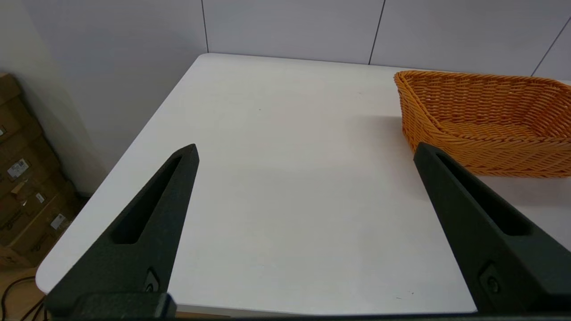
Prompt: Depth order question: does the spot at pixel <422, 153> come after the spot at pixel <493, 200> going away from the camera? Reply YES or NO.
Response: YES

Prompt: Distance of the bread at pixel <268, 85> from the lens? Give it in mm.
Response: I'd need a view that shows the bread, and this one doesn't.

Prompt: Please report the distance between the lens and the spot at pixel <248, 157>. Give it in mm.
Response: 421 millimeters

